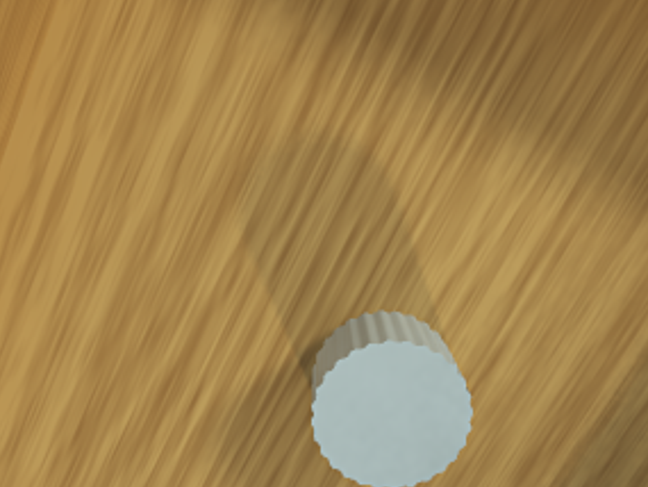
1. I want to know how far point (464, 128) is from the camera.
16.4 cm.
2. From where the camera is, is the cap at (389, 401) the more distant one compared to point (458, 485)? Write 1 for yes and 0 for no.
0
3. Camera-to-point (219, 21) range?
16.0 cm.
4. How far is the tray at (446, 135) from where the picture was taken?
16.4 cm.
